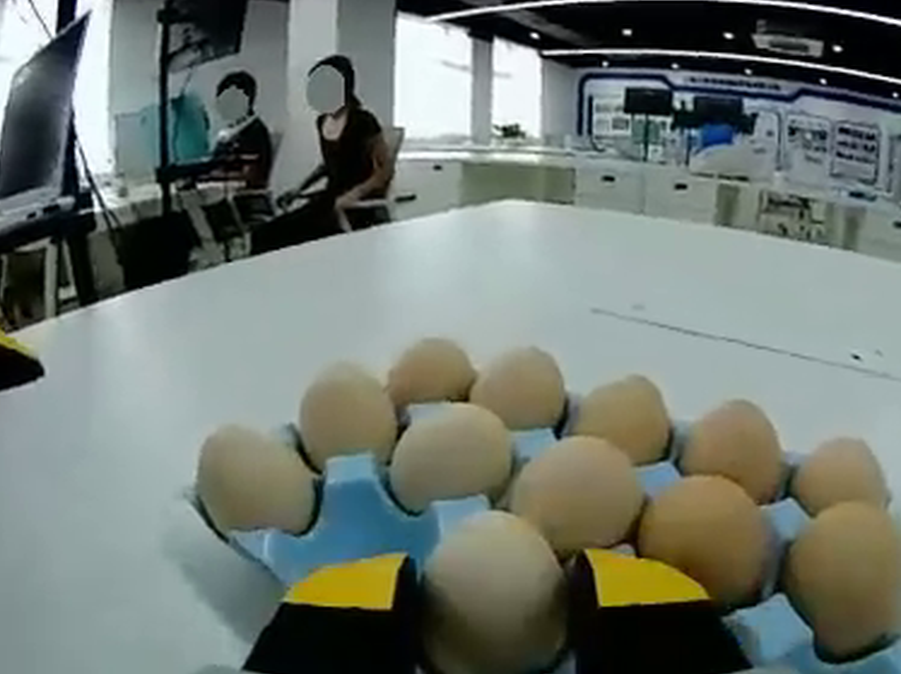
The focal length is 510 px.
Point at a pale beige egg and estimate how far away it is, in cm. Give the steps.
Pixel: (456, 448)
Endpoints: (392, 465), (511, 446)
Size in the image = √((511 − 392)² + (465 − 446)²) = 121 px
True size ≈ 4.1 cm
Distance = focal length × true size ÷ size in the image = 510 × 4.1 ÷ 121 = 17.3 cm
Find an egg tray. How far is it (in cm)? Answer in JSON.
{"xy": [360, 525], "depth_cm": 15.7}
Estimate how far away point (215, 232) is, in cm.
197.1
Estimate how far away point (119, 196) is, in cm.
177.8
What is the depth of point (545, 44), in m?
5.706
